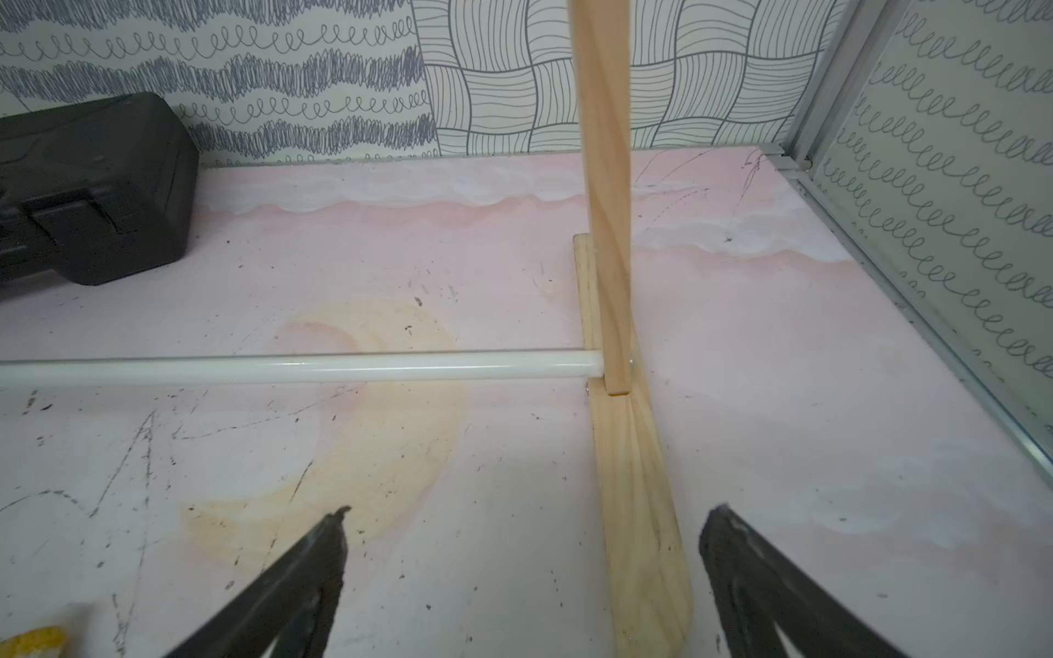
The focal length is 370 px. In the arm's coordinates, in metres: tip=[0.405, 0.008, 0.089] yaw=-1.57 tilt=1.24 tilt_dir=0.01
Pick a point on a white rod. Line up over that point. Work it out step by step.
White rod: at (532, 364)
Spot straight below the gripper: (526, 593)
Gap right in the image ≈ 0.003 m
Gap up in the image ≈ 0.087 m
Image right, in the arm's axes = (cos(yaw), sin(yaw)) = (cos(-1.57), sin(-1.57)) = (0.001, -1.000)
Image up, in the arm's axes = (-sin(yaw), cos(yaw)) = (1.000, 0.001)
Move = gap right * image right + gap up * image up = 0.003 * (0.001, -1.000) + 0.087 * (1.000, 0.001) = (0.087, -0.003) m
Goal = tip + move = (0.405, 0.008) + (0.087, -0.003) = (0.492, 0.005) m
Length of the move = sqrt(0.087^2 + (-0.003)^2) = 0.087 m
Lined up to begin with (within 0.02 m)? 0.087 >= 0.02, so no
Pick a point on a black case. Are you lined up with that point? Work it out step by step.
Black case: at (100, 160)
Spot straight below the gripper: (526, 593)
Gap right in the image ≈ -0.290 m
Gap up in the image ≈ 0.216 m
Image right, in the arm's axes = (cos(yaw), sin(yaw)) = (cos(-1.57), sin(-1.57)) = (0.001, -1.000)
Image up, in the arm's axes = (-sin(yaw), cos(yaw)) = (1.000, 0.001)
Move = gap right * image right + gap up * image up = -0.290 * (0.001, -1.000) + 0.216 * (1.000, 0.001) = (0.216, 0.290) m
Goal = tip + move = (0.405, 0.008) + (0.216, 0.290) = (0.621, 0.298) m
Length of the move = sqrt(0.216^2 + 0.290^2) = 0.362 m
Lined up (within 0.02 m)? 0.362 >= 0.02, so no
